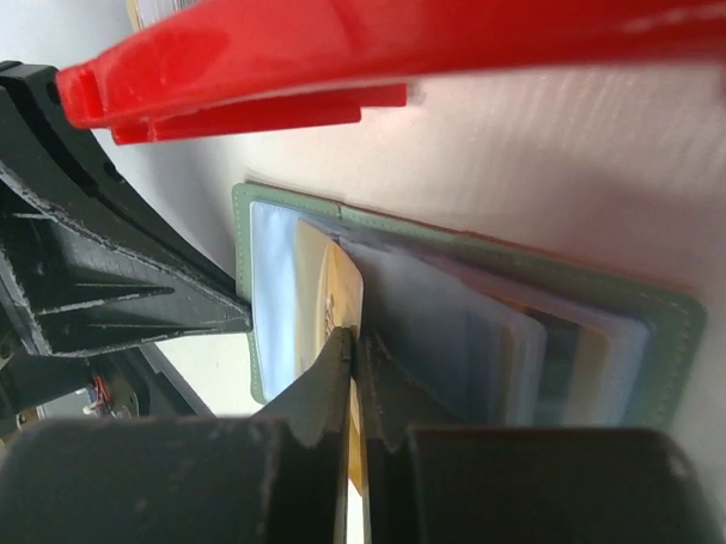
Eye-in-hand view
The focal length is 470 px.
Find the distance between the surface at [426, 366] and the surface at [68, 196]. Round it. Reply in plain English. It comes to 0.13 m.
Distance of the surface at [560, 305] from the lens? Round it. Reply in plain English. It's roughly 0.11 m from the lens.
Work out how far the surface at [10, 184] is from the camera's viewpoint. Round it. Reply in plain English. It's about 0.14 m away.
Please identify which of the surface at [221, 84] and the surface at [426, 366] is nearest the camera. Reply in plain English. The surface at [221, 84] is closest.
